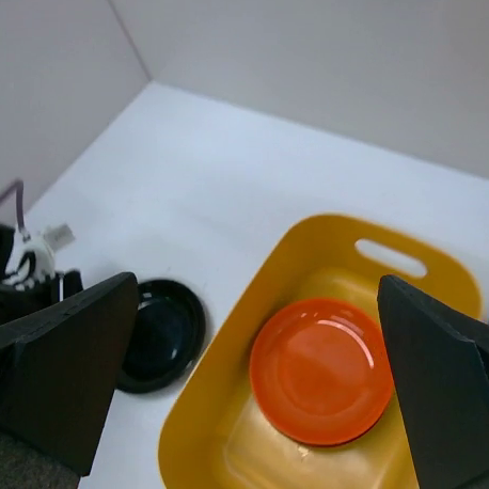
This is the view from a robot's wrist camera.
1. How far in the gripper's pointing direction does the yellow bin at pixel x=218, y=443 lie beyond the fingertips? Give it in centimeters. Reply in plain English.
Looking down the gripper's axis, the fingertips are behind the yellow bin at pixel x=218, y=443 by 3.3 centimeters.
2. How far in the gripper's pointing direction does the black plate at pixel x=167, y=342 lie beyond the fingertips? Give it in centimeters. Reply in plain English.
Looking down the gripper's axis, the fingertips are behind the black plate at pixel x=167, y=342 by 14.9 centimeters.
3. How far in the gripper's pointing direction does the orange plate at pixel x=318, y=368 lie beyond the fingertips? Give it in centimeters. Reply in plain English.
Looking down the gripper's axis, the fingertips are behind the orange plate at pixel x=318, y=368 by 9.7 centimeters.
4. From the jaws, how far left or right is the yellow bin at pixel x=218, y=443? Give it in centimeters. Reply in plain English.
The side-to-side move that centers the gripper on the yellow bin at pixel x=218, y=443 is 5.3 centimeters left.
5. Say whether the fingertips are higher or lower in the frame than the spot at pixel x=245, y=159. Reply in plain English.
In the frame, the fingertips appear lower than the spot at pixel x=245, y=159.
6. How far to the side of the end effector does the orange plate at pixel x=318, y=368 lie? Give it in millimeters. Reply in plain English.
I need to move sideways to line up with the orange plate at pixel x=318, y=368, and the move is 56 millimeters right.
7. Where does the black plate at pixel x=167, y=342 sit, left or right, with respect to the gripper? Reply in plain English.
Relative to my fingers, the black plate at pixel x=167, y=342 is on my left.
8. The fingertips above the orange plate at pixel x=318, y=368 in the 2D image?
Yes.
